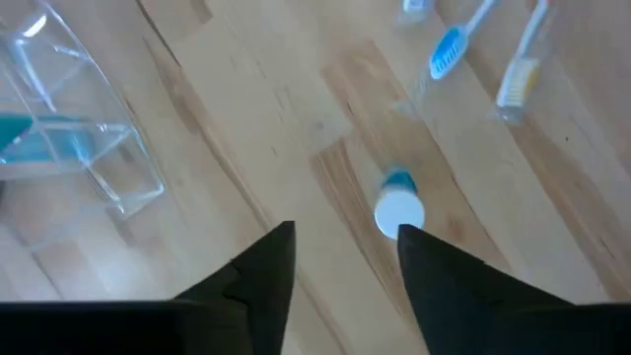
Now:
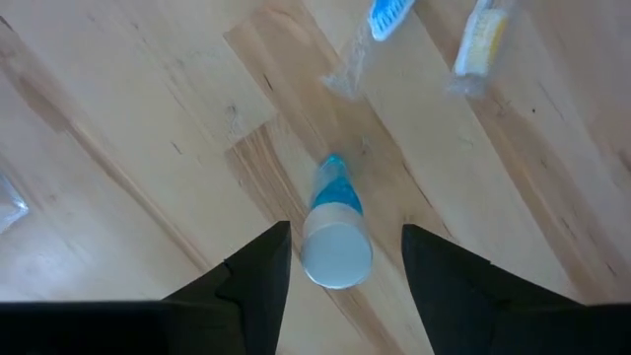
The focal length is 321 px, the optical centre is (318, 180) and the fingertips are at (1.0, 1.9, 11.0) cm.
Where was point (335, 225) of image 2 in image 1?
[399, 192]
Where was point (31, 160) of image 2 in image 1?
[171, 153]
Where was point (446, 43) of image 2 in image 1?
[489, 83]
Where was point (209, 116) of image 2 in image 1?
[302, 130]
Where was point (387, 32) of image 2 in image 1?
[443, 73]
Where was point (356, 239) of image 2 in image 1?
[413, 201]
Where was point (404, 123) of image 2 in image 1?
[454, 143]
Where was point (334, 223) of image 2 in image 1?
[398, 191]
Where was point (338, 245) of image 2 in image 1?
[400, 202]
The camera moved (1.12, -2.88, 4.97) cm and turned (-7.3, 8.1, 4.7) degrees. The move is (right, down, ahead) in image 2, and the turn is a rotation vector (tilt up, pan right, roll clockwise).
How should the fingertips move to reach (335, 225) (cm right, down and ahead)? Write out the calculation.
Same point in image 1: (399, 192)
Lens distortion: small
Without the rotation = (399, 192) rotated by (7.3, -8.1, -4.7) degrees = (351, 146)
Disparity in y = 146 − 225 = -79 px
Pixels from centre = 146 − 180 = -34 px
Depth = (focal length × move down − pixels from centre × move ahead) ÷ disparity = (321 × (-2.88) − (-34) × 4.97) ÷ (-79) = (-924.48 − (-168.98)) ÷ (-79) = -755.5 ÷ (-79) = 9.6 cm
Right of the camera = (x − centre x) × depth ÷ focal length = (335 − 318) × 9.6 ÷ 321 = 0.5 cm
Down from the camera = (y − centre y) × depth ÷ focal length = (225 − 180) × 9.6 ÷ 321 = 1.3 cm
Offset = (right, down, depth) − fingertips = (0.5, 1.3, 9.6) − (1.0, 1.9, 11.0) = (-0.5, -0.6, -1.4) cm
Between the fingers? maybe
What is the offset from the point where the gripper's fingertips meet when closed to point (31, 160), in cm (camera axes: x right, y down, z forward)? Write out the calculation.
Same point in image 1: (171, 153)
Lens distortion: small
Without the rotation = (171, 153) rotated by (7.3, -8.1, -4.7) degrees = (105, 123)
Disparity in x = 105 − 31 = 74 px
Pixels from centre = 105 − 318 = -213 px
Depth = (focal length × move right − pixels from centre × move ahead) ÷ disparity = (321 × 1.12 − (-213) × 4.97) ÷ 74 = (359.52 − (-1058.61)) ÷ 74 = 1418.13 ÷ 74 = 19.2 cm
Right of the camera ≈ -17.5 cm
Down from the camera ≈ -1.3 cm
Offset = (right, down, depth) − fingertips = (-17.5, -1.3, 19.2) − (1.0, 1.9, 11.0) = (-18.5, -3.2, 8.2) cm
Between the fingers? no
